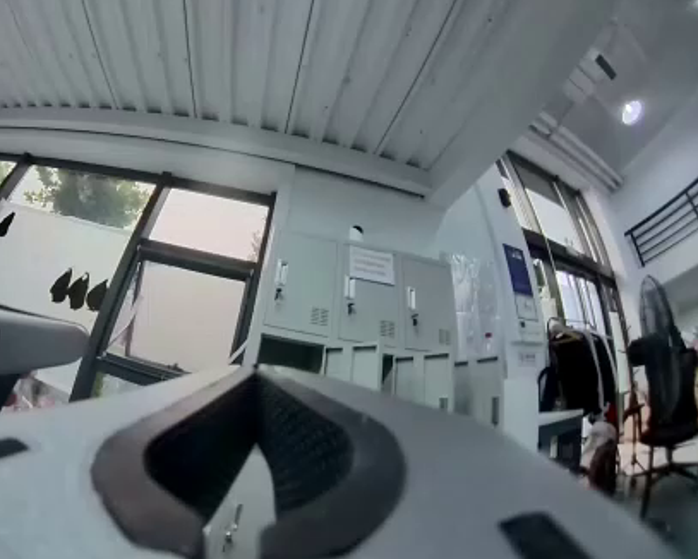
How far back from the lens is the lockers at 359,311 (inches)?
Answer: ~42.5 inches
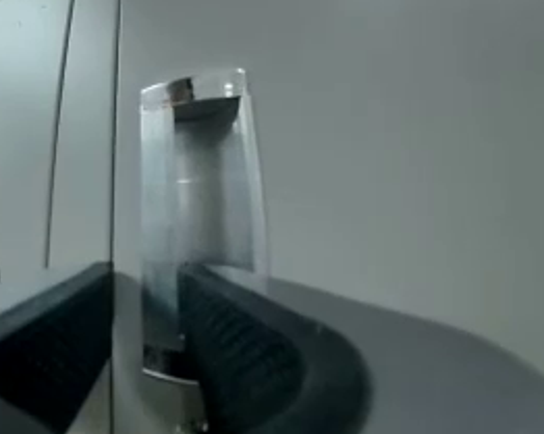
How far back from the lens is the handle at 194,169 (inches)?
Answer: ~4.5 inches
